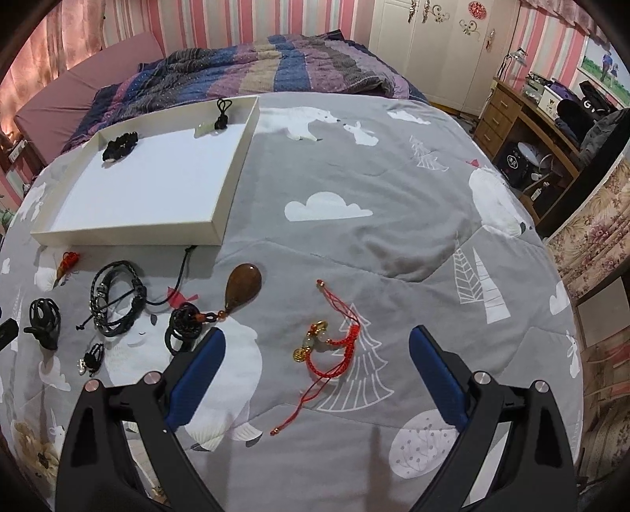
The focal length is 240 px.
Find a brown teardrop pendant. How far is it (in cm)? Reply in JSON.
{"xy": [243, 286], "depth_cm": 17.6}
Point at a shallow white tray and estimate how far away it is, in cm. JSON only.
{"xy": [169, 192], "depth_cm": 22.7}
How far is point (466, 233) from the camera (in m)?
0.224
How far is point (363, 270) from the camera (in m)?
0.195
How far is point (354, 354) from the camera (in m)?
0.161
